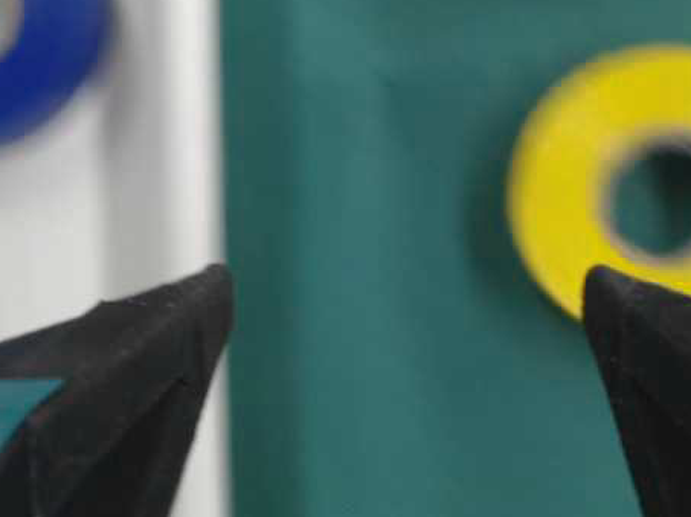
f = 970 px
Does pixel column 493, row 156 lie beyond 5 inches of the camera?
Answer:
yes
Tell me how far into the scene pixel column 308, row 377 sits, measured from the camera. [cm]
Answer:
25.9 centimetres or so.
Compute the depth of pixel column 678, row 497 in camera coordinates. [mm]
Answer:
Estimated at 128 millimetres.
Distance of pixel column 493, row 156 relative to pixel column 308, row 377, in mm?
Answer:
It comes to 77 millimetres.
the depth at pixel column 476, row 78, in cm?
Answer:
Looks like 25.8 centimetres.
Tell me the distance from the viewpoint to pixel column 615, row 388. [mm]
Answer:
I'd say 146 millimetres.
